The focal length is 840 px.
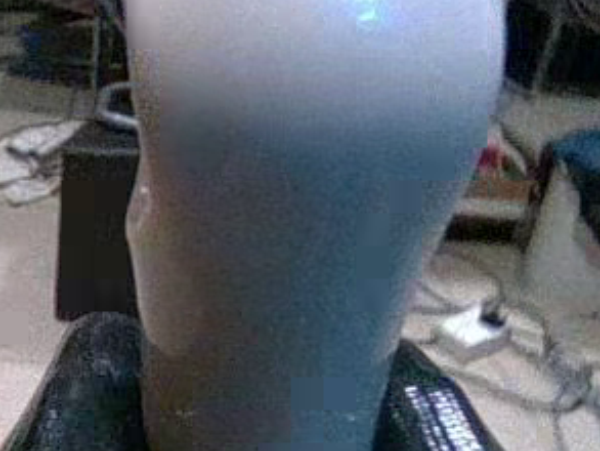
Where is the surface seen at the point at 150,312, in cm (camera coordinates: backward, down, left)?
(-6.6, 0.7, 1.2)

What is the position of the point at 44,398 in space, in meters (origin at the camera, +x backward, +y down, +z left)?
(-0.072, 0.016, 0.023)

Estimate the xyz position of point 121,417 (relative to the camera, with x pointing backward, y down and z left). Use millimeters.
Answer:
(-66, 16, 14)

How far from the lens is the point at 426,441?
2.80 inches

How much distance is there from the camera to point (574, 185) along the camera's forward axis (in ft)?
4.796

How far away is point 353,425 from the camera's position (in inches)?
2.61

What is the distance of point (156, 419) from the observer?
6.6cm

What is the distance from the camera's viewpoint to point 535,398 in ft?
4.196

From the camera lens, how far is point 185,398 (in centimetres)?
6.3

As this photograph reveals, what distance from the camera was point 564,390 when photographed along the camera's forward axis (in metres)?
1.316

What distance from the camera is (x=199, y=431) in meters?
0.064

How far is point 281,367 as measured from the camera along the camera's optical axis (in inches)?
2.41
